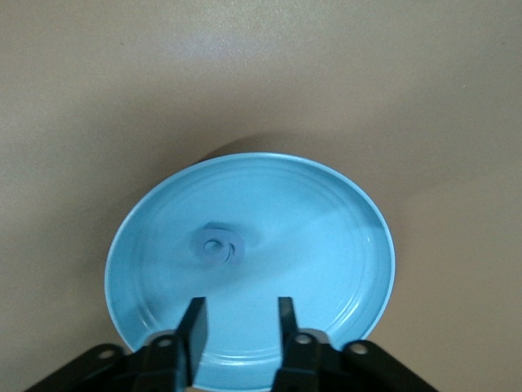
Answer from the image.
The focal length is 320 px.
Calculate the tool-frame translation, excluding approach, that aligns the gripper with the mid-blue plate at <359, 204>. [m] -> 0.075 meters right, then 0.049 meters up
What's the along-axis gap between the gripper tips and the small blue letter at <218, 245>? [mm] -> Roughly 59 millimeters
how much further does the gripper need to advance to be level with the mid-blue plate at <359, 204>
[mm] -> Roughly 51 millimeters
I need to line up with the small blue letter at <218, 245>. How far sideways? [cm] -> 1.9 centimeters left
